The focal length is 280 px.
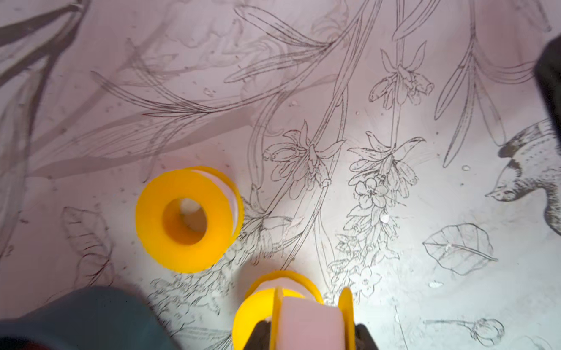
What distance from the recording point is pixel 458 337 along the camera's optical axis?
0.182 meters

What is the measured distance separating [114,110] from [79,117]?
0.024 metres

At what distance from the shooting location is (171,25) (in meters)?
0.187

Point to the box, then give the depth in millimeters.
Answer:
(104, 316), 169 millimeters

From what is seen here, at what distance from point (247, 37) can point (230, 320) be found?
0.177 meters

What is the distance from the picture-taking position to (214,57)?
18.5 cm

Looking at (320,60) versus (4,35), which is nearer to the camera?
(320,60)

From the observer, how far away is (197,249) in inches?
6.86

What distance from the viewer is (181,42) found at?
0.187 meters

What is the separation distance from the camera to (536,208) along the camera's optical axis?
6.57 inches

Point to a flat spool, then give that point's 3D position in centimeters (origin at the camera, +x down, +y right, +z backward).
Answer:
(188,220), at (2.8, -6.0, -19.8)

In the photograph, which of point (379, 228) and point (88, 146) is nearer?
point (379, 228)

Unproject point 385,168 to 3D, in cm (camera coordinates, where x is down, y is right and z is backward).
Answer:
(-0.4, 6.8, -17.8)

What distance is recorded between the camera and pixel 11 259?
21.8 centimetres

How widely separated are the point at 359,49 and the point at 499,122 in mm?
100

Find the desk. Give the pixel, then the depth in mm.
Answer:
(447, 193), 174 mm

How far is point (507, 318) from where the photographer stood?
176 mm

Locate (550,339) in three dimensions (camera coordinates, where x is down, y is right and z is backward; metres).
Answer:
(0.107, 0.187, -0.174)

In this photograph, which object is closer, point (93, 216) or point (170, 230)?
point (170, 230)

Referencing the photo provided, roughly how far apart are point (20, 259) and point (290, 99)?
0.211 metres
